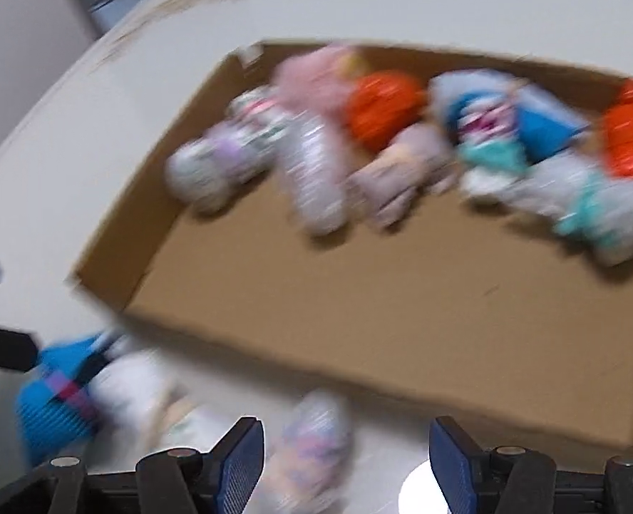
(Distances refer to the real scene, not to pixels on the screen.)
Euclidean the spot at pixel (440, 56)–the spot at pixel (179, 140): 0.161 metres.
real distance the spot at pixel (501, 398) to the spot at pixel (568, 225): 0.089 metres.
estimated depth of the spot at pixel (395, 426): 0.230 metres.
